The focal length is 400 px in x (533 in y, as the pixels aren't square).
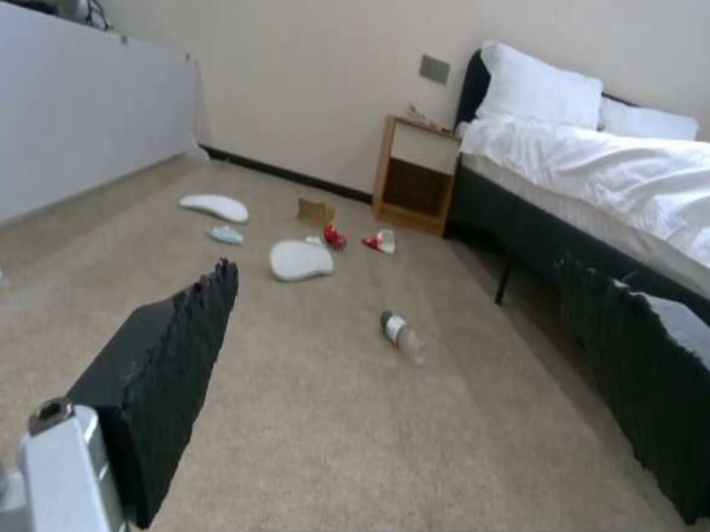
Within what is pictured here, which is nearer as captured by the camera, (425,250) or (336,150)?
(425,250)

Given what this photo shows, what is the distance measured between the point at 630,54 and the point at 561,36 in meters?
0.481

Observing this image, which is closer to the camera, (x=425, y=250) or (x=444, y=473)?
(x=444, y=473)

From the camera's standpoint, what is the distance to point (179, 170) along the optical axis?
2066 mm

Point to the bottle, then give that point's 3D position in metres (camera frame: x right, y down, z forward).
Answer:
(403, 337), at (0.134, 0.147, 1.080)

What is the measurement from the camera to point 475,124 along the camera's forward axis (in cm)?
214.5

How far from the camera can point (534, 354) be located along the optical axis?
51.26 inches

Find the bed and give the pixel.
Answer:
(628, 197)

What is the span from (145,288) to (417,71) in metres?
1.957

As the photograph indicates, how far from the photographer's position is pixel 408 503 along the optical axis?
0.668 m

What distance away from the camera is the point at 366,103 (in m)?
2.495

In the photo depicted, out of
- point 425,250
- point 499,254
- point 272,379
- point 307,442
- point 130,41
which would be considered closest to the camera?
point 307,442

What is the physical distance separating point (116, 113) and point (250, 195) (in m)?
0.642

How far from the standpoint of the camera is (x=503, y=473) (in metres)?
0.792

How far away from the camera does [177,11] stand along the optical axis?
230.9 cm

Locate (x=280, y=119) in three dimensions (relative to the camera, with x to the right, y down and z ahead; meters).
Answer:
(-0.458, -0.679, 2.485)

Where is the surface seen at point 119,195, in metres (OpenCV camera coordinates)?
(-0.903, -0.202, 1.549)

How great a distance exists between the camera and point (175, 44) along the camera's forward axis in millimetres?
2348

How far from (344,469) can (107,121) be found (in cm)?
138.2
